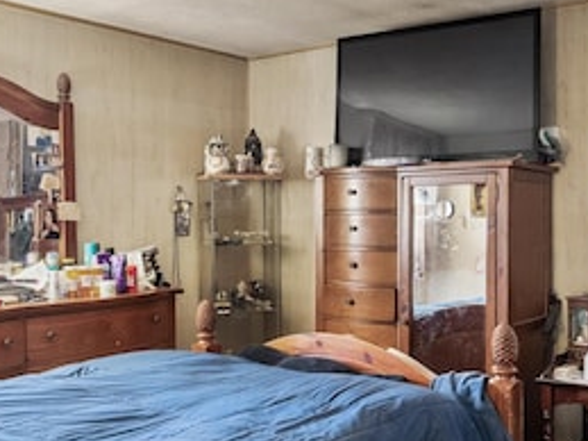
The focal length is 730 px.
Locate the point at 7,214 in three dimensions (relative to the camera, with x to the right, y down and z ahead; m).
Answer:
(-1.33, -0.03, 3.87)

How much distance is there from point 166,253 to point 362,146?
4.30ft

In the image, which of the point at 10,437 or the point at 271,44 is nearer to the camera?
the point at 10,437

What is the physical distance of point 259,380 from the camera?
2330 mm

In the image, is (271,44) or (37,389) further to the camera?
(271,44)

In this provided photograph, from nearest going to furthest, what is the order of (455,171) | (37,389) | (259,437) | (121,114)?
(259,437)
(37,389)
(455,171)
(121,114)

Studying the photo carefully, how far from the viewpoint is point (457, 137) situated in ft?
11.8

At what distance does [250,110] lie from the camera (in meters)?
4.95

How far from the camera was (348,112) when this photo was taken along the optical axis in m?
4.15

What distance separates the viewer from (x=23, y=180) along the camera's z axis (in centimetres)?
394

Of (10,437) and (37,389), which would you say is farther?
(37,389)

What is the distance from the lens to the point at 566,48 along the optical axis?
3.40 m

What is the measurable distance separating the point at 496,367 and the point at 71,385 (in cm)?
130

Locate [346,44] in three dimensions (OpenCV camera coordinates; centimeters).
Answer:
(31, -100, 415)

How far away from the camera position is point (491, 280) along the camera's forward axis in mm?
3182

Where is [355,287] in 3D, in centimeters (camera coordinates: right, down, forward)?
(33, 35, 379)

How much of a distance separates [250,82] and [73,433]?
3357 mm

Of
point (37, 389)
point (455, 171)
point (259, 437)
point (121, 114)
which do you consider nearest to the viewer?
point (259, 437)

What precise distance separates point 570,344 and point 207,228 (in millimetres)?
2355

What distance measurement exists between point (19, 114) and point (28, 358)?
1224 mm

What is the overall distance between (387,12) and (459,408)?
2254 mm

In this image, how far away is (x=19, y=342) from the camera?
3.36 meters

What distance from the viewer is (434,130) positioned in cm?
369
